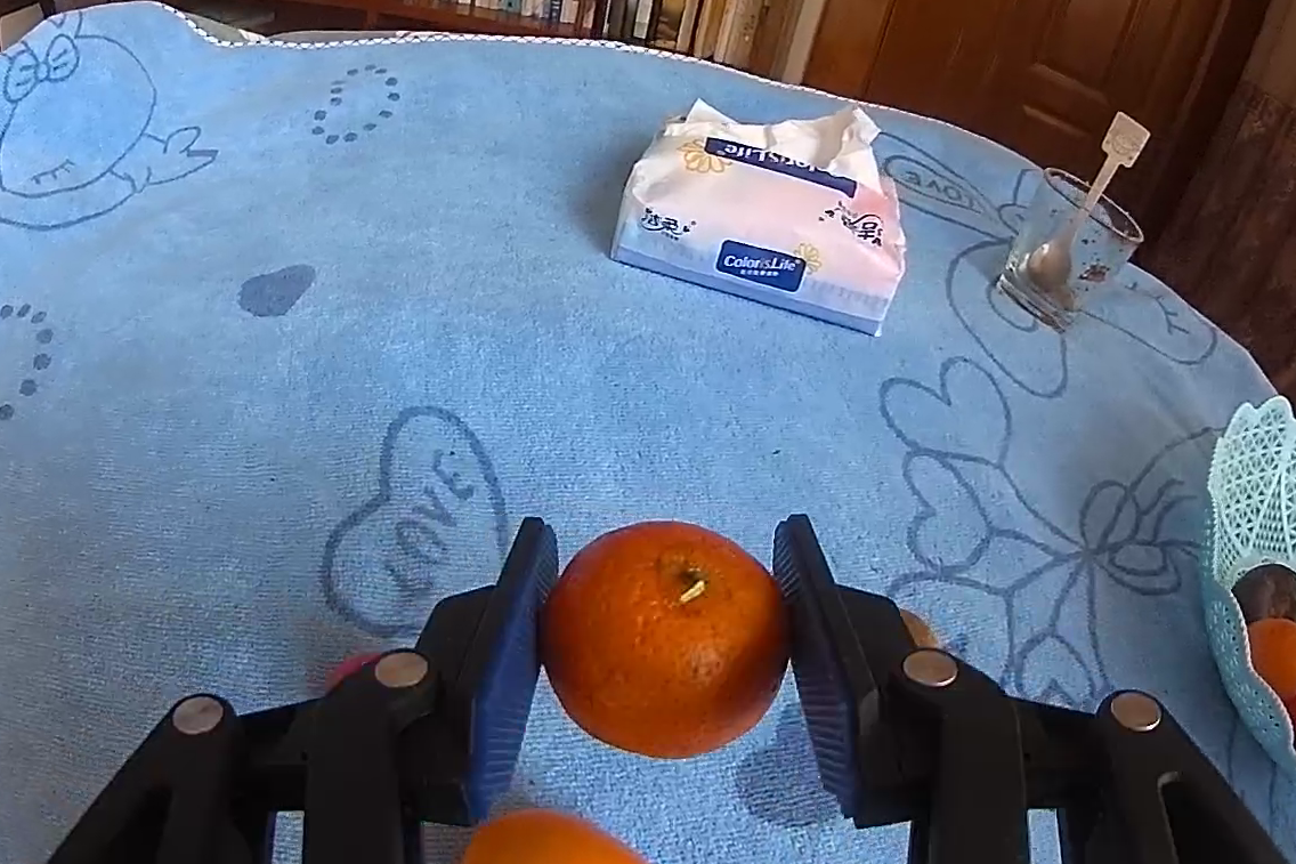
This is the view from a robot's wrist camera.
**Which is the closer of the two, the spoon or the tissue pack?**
tissue pack

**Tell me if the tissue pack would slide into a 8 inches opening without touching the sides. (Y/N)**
Y

